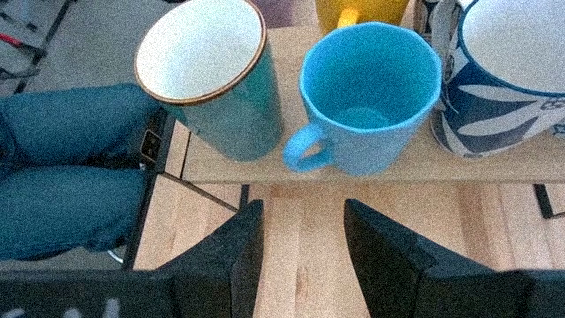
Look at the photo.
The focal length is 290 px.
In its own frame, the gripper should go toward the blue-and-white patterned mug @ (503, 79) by 11.0 cm right and 4.2 cm up.
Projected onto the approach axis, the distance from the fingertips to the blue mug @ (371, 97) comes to 17.6 cm.
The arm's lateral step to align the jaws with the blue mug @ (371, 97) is 7.4 cm right.
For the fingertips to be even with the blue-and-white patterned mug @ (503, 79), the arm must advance 6.4 cm.
